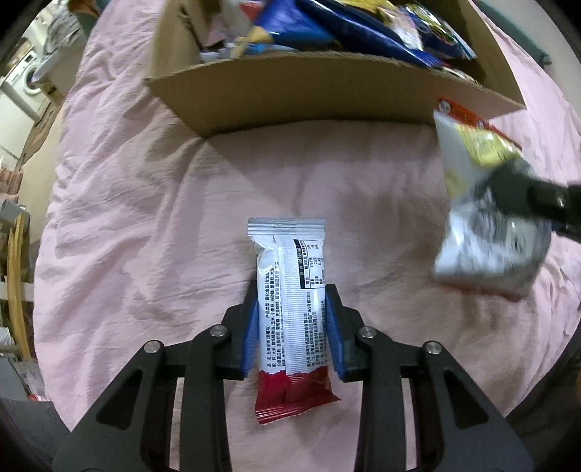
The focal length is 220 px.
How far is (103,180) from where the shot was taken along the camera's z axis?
0.131 metres

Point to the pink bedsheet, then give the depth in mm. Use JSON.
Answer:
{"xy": [146, 218], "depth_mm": 130}

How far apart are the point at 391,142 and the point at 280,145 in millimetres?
86

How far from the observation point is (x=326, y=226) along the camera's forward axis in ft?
0.434

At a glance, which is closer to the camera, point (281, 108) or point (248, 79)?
point (248, 79)

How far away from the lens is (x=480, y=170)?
7.6cm

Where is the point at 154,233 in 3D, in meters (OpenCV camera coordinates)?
(-0.090, 0.000, 0.127)

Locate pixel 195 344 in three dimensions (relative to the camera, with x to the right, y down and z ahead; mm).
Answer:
(-33, 38, 65)

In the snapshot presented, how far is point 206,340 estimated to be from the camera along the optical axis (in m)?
0.068

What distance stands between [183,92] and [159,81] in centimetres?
2.0

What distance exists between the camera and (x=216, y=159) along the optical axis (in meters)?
0.142

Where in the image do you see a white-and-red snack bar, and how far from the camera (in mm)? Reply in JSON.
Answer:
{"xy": [291, 308], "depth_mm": 100}

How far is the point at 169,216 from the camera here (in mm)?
130

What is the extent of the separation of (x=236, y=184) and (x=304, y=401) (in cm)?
12.8

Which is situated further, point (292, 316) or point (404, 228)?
point (404, 228)

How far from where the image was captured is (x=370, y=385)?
5.1 cm

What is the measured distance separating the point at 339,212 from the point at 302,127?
2.72 inches

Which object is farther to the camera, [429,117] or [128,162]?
[429,117]

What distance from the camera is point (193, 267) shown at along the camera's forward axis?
0.122 metres
